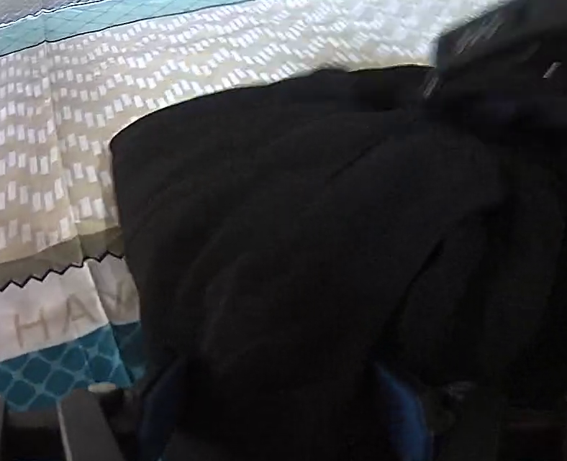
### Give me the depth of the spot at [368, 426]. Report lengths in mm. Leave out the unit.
124

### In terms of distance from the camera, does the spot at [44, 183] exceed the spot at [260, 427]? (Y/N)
Y.

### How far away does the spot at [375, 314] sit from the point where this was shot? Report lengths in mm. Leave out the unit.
126

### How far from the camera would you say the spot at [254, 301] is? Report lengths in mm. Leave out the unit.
130

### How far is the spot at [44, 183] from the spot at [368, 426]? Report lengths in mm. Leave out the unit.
218

